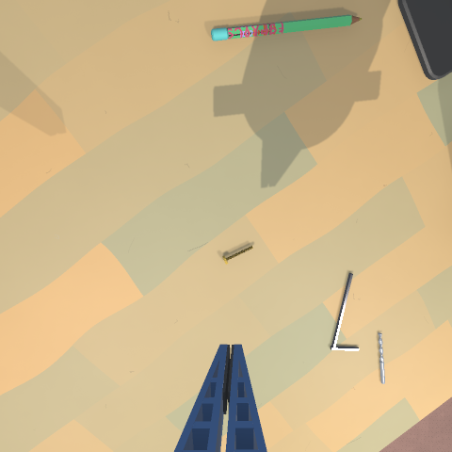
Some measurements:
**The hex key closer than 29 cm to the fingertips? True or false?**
true

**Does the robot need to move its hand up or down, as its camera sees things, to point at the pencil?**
up

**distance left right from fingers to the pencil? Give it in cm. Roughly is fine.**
right by 3 cm

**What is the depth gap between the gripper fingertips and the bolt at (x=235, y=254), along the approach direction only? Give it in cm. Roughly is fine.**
12 cm

